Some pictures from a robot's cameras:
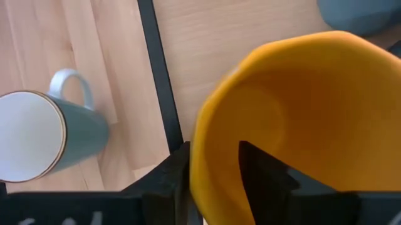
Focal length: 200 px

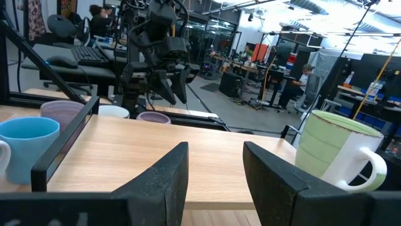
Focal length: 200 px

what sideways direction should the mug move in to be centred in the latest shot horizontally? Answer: Left
